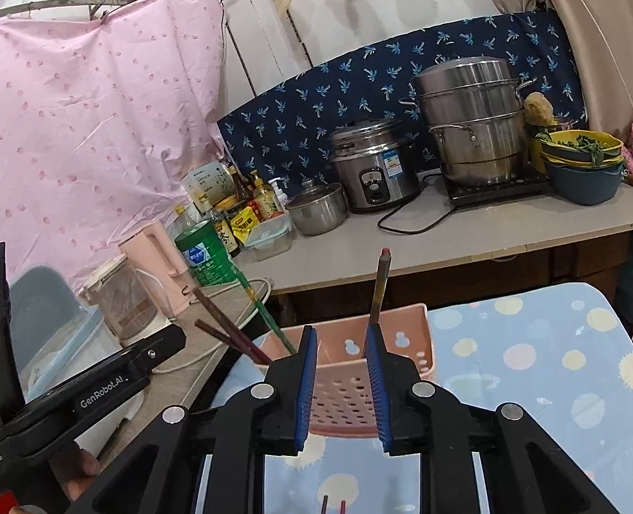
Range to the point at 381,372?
Estimated at 0.089 meters.
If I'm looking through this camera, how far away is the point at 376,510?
Looks like 0.215 meters.
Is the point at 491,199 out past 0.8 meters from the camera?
Nope.
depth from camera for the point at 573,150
I'd say 0.407 meters.
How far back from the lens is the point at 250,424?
The depth is 0.065 meters.
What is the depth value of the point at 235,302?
It's roughly 0.637 meters from the lens.
